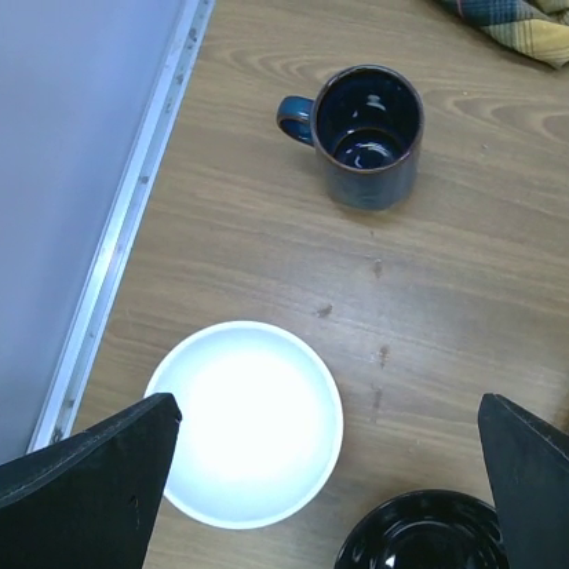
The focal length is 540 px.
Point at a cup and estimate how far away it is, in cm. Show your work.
Pixel: (363, 123)
Endpoints: (327, 81), (410, 193)
Apparent size = sqrt((410 - 327)^2 + (193 - 81)^2) = 139 px
Actual size ≈ 8.8 cm
Distance from the camera = focal length * actual size / apparent size = 540 * 8.8 / 139 = 34.2 cm
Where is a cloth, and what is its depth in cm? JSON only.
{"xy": [553, 30], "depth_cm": 35.8}
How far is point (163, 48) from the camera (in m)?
0.410
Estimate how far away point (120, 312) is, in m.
0.377
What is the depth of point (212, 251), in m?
0.379
